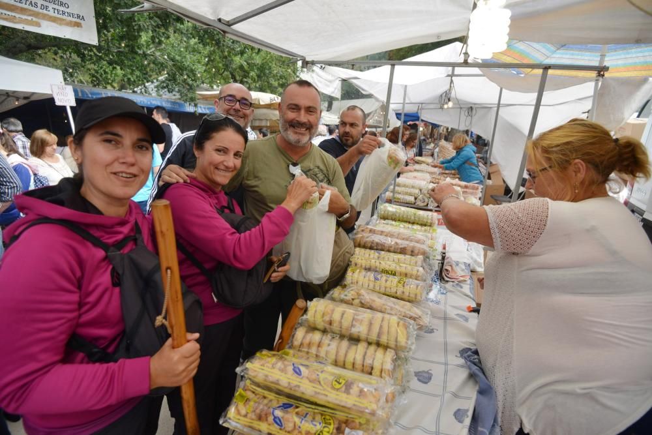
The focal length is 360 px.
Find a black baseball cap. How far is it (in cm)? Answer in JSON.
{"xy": [117, 109], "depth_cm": 85.9}
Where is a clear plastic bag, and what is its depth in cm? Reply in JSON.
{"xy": [320, 384], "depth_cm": 96.6}
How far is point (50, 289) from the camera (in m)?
0.759
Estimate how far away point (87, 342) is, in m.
0.839
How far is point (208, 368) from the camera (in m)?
1.295
